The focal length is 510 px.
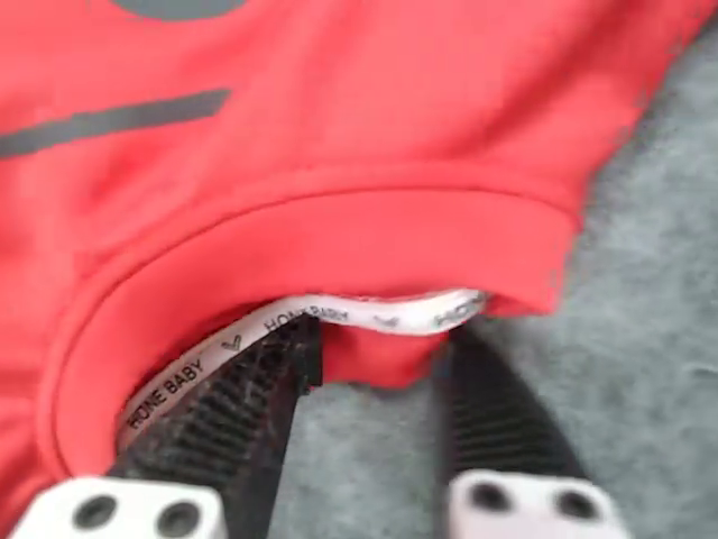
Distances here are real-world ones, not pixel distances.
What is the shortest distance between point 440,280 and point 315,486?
0.074m

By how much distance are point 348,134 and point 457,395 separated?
0.192 feet

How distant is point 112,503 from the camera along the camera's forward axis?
0.248 feet

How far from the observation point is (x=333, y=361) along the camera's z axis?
12.8 cm

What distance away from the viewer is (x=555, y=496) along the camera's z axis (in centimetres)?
7.6

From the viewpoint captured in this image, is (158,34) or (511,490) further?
(158,34)

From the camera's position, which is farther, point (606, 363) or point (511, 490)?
point (606, 363)

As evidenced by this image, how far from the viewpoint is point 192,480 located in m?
0.082

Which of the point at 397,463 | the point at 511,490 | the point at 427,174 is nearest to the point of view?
the point at 511,490

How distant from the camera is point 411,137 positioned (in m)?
0.105

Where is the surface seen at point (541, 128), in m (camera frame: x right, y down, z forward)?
(0.040, -0.028, 0.108)

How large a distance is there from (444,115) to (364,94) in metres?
0.018

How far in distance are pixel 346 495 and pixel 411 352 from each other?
52 mm

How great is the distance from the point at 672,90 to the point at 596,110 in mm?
25

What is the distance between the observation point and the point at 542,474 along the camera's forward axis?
82 mm

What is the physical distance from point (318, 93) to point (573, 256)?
73 millimetres

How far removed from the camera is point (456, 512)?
75 millimetres

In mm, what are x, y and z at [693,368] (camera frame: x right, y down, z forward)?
(84, 26, 126)

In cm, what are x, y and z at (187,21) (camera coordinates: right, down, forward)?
(-4.0, -5.9, 12.5)

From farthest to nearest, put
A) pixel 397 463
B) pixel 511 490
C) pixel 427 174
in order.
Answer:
pixel 397 463 → pixel 427 174 → pixel 511 490

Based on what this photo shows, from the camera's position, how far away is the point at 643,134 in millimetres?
120

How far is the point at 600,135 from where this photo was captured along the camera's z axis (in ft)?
0.362
